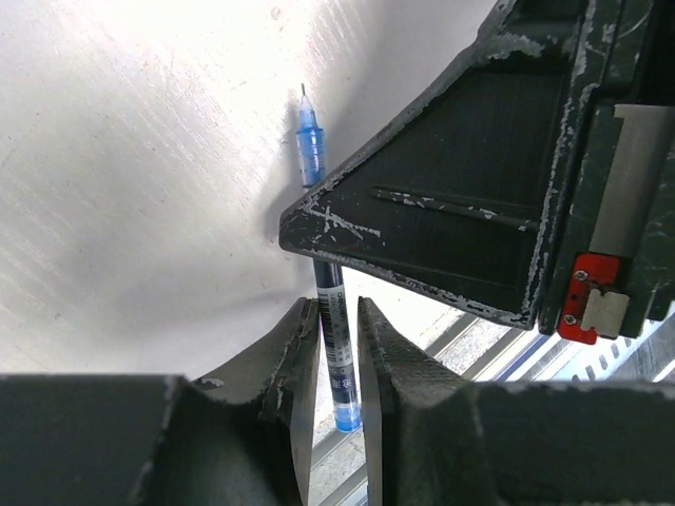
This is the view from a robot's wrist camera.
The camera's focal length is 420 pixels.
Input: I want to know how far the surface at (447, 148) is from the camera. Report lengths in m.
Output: 0.107 m
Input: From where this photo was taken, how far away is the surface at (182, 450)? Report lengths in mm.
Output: 31 mm
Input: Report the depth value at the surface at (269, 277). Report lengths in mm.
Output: 154 mm
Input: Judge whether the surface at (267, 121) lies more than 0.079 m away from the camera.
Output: Yes
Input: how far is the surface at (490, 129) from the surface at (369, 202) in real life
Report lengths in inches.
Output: 1.5 in
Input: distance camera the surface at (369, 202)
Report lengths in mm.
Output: 121 mm
